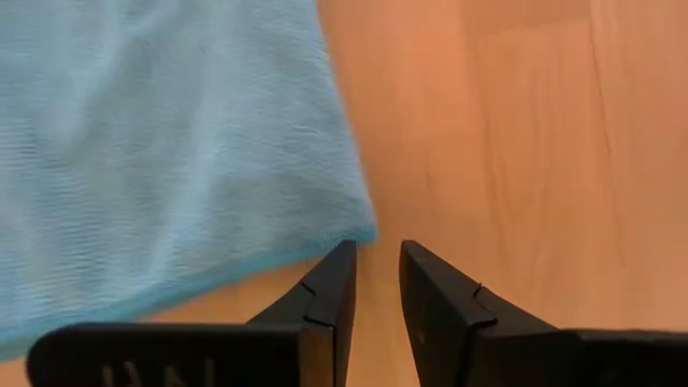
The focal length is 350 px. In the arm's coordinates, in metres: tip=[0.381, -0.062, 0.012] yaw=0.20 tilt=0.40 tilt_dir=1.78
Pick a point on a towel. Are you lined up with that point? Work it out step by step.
Towel: at (183, 184)
Going straight down, the gripper lands at: (376, 253)
Error right in the picture: about -0.065 m
Error up in the picture: about 0.023 m
Picture right, in the arm's axes = (cos(yaw), sin(yaw)) = (cos(0.20), sin(0.20)) = (0.980, 0.199)
Picture up, in the arm's axes = (-sin(yaw), cos(yaw)) = (-0.199, 0.980)
Move = error right * picture right + error up * picture up = -0.065 * (0.980, 0.199) + 0.023 * (-0.199, 0.980) = (-0.068, 0.010) m
New position = tip + move = (0.381, -0.062) + (-0.068, 0.010) = (0.313, -0.052) m
Length of the move = sqrt((-0.068)^2 + 0.010^2) = 0.069 m
Lined up (within 0.02 m)? 0.069 >= 0.02, so no
